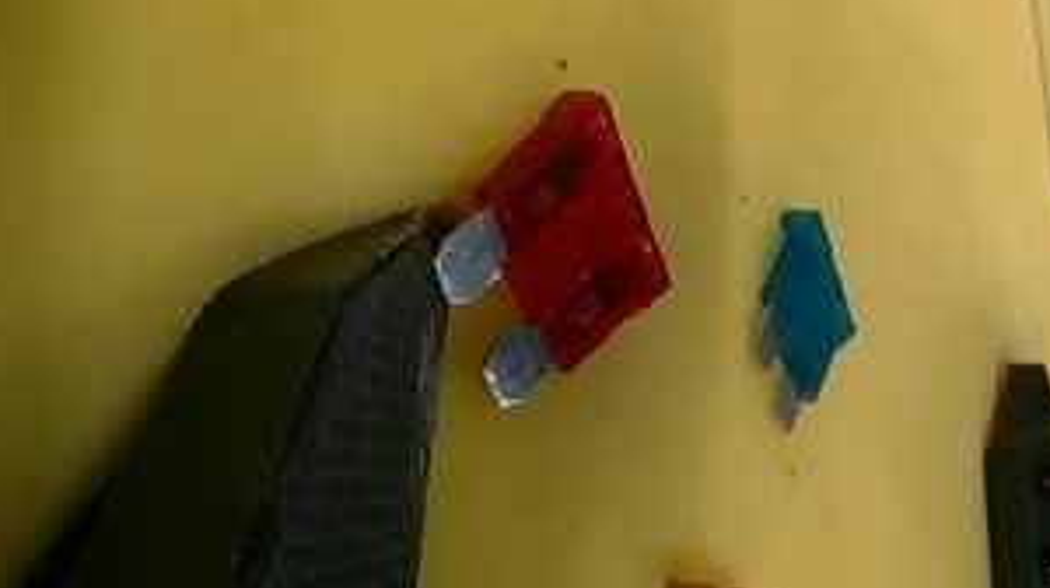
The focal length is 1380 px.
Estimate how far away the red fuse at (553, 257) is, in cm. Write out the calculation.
Actual size ~ 1.6 cm
Edge pixels: (508, 159), (595, 346)
Apparent size = sqrt((595 - 508)**2 + (346 - 159)**2) = 206 px
Distance = focal length * actual size / apparent size = 1380 * 1.6 / 206 = 10.7 cm
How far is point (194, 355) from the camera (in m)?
0.07
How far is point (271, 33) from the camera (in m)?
0.09
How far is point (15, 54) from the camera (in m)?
0.07
